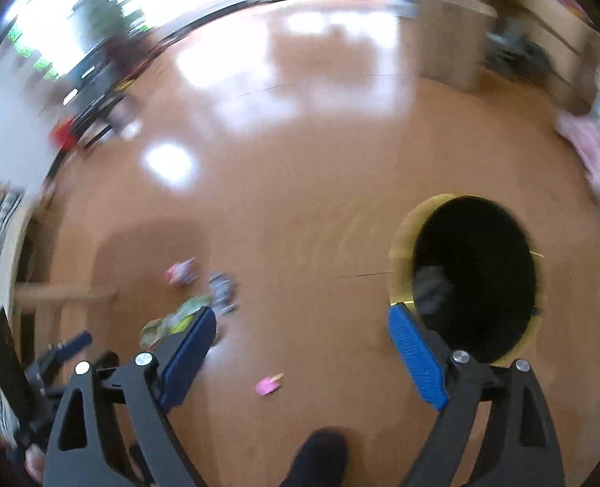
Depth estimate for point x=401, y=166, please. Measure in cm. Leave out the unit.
60.7

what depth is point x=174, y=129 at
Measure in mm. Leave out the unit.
911

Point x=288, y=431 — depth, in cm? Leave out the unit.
43.5

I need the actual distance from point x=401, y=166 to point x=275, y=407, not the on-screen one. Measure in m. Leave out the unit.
0.693

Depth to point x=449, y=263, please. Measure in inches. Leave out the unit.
17.3

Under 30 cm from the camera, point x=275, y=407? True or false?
False.

